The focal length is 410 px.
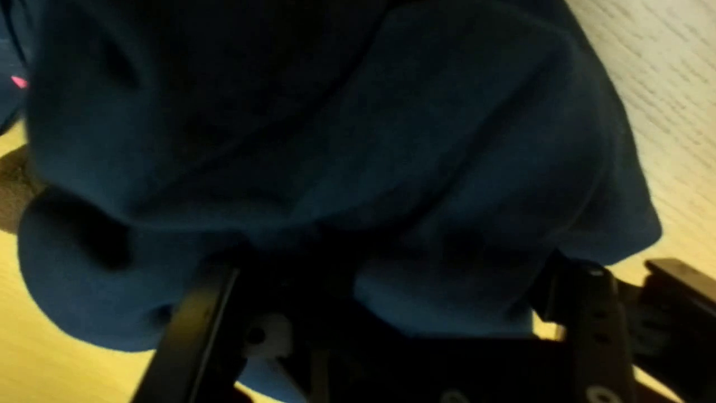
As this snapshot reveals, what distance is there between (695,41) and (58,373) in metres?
0.41

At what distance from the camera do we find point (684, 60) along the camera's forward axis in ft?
0.52

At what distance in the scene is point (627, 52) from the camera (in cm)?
15.8

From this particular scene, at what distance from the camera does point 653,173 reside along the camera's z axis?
0.18 metres

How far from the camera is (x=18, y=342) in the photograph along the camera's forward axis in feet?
0.92

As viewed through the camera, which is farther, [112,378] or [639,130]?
[112,378]

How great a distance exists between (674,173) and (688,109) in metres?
0.03

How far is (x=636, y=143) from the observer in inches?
6.89

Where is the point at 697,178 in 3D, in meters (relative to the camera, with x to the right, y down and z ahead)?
(0.149, -0.011, 0.180)

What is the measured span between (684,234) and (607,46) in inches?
4.05

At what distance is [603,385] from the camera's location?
0.07 metres

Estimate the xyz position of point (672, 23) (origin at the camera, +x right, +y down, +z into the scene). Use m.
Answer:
(0.116, -0.066, 0.152)

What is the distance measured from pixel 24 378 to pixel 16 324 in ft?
0.20

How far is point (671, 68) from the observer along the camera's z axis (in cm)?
15.9

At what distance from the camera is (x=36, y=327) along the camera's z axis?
0.27m

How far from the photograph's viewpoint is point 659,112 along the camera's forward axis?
168mm

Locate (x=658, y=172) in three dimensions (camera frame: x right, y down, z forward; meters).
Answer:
(0.131, -0.014, 0.180)
